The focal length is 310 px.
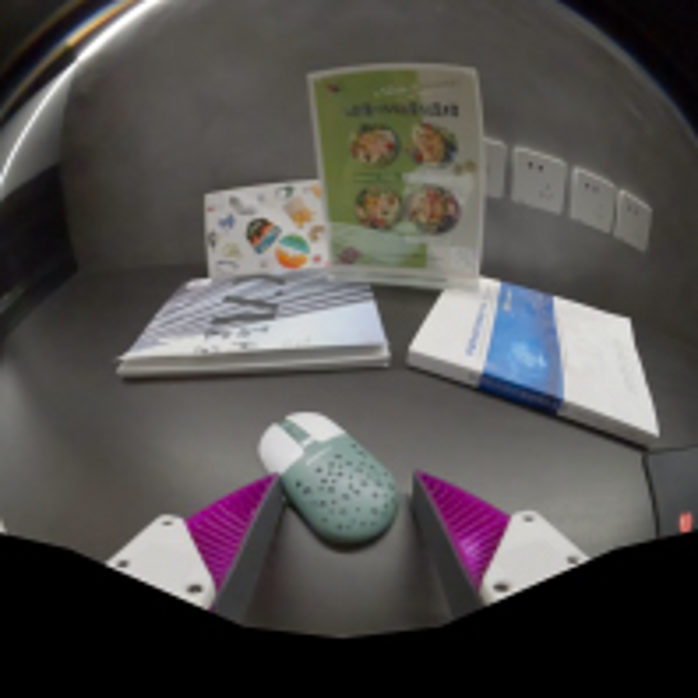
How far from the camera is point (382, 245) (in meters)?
0.394

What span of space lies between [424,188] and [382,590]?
39.7 centimetres

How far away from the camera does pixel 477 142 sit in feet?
0.916

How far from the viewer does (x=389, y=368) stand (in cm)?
29.9

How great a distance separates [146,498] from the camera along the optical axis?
17.3 centimetres

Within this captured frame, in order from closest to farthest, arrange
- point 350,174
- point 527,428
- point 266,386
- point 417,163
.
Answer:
point 527,428 → point 266,386 → point 417,163 → point 350,174

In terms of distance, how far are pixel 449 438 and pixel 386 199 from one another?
0.961 feet

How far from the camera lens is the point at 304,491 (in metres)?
0.159

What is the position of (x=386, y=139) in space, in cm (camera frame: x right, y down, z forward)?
(4.6, -25.5, 30.9)

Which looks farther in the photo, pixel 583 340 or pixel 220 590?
pixel 583 340

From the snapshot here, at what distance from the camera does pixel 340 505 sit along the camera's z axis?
14.9cm

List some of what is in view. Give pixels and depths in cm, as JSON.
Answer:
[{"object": "striped book", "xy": [259, 326], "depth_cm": 33.5}, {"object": "green booklet", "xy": [396, 178], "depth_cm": 33.7}, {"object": "smaller card", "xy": [266, 230], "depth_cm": 45.1}, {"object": "blue-and-white book", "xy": [541, 347], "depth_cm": 28.3}, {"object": "pale green speckled mouse", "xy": [329, 491], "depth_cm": 15.4}]

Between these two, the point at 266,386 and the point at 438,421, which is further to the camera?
the point at 266,386

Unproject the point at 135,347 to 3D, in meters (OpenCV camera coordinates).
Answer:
(-0.255, -0.004, 0.306)

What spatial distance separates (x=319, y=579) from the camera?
0.141 m

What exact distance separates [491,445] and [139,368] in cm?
35.3

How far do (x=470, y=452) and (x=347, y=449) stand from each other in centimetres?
10.5

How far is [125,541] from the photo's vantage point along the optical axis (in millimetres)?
139
